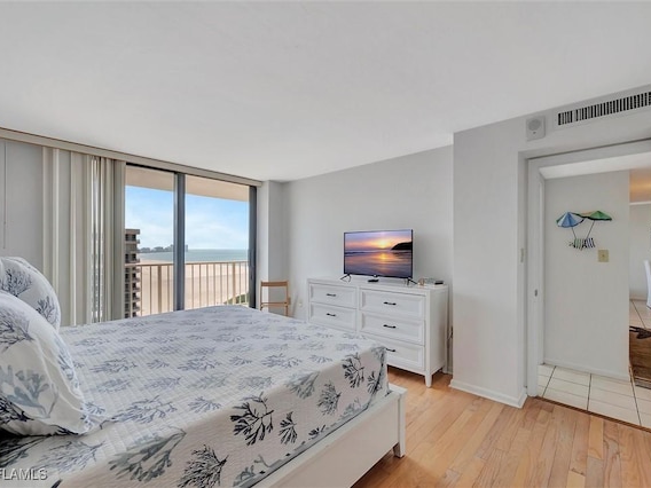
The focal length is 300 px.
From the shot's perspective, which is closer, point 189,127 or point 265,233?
point 189,127

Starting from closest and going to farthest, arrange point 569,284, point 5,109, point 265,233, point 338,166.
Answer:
1. point 5,109
2. point 569,284
3. point 338,166
4. point 265,233

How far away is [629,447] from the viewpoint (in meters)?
1.80

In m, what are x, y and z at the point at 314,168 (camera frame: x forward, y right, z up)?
(4.08, -0.14, 1.01)

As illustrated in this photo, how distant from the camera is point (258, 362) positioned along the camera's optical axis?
152 cm

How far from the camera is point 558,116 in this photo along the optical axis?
2142mm

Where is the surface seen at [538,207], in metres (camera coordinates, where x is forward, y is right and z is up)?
(2.51, 1.80, 0.31)

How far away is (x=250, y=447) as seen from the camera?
1.12 metres

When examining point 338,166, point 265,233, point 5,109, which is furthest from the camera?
point 265,233

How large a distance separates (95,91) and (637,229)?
8.12 m

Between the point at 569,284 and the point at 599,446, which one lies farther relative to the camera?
the point at 569,284

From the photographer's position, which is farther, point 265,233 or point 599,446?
point 265,233

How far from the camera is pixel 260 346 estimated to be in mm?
1758

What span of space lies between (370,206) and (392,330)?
156 cm

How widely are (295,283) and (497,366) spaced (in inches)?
121

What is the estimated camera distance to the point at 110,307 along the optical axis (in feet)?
11.0

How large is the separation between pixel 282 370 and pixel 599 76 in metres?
2.44

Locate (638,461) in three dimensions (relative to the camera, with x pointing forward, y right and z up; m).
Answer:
(1.68, 1.80, -1.24)

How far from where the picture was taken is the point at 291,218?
485cm

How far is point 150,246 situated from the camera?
3860 mm

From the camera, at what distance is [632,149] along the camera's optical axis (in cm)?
205

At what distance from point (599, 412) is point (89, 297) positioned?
460cm

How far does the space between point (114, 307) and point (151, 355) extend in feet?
7.29
